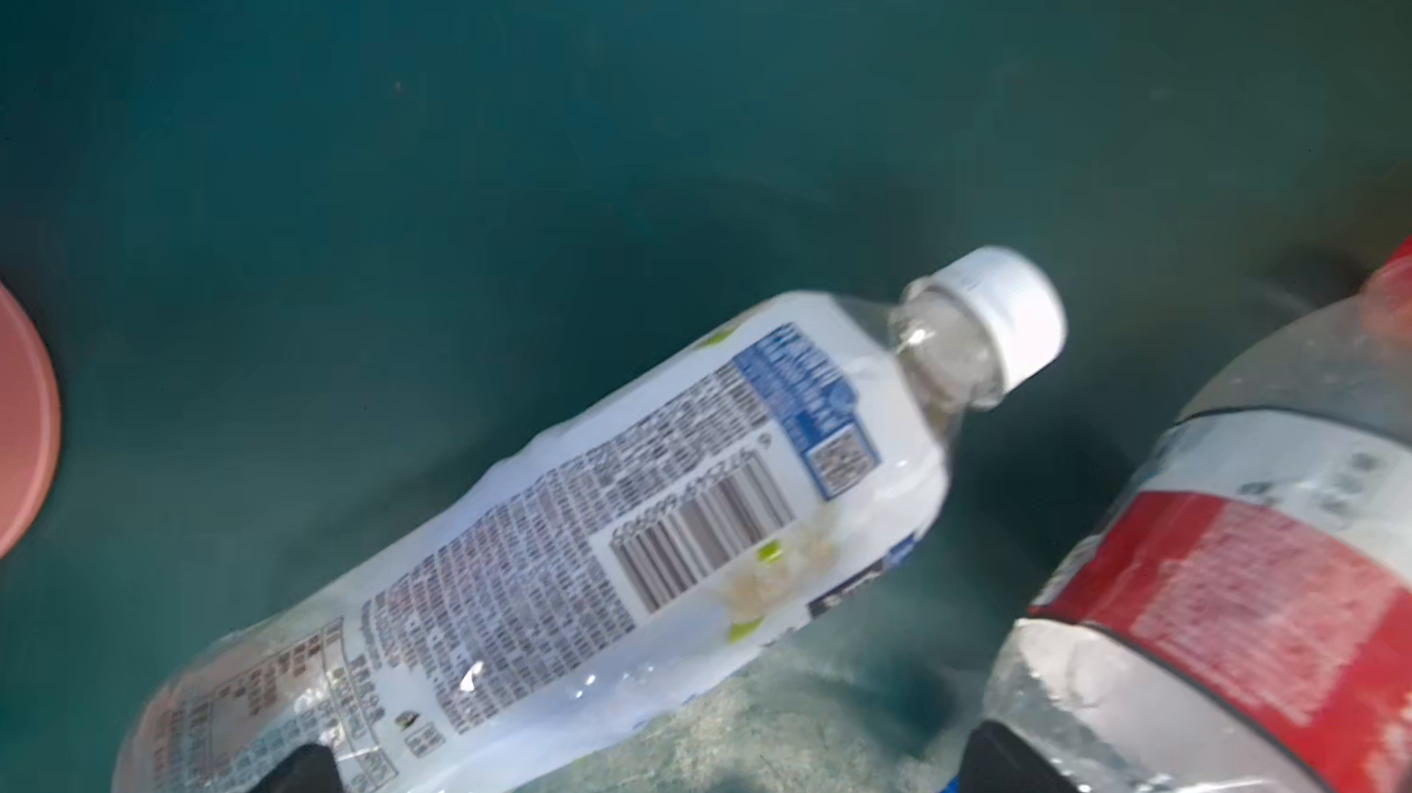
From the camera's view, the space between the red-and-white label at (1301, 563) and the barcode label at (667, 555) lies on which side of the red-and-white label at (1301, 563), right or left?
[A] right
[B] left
B
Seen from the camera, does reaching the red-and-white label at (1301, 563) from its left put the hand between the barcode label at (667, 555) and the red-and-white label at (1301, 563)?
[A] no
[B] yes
B
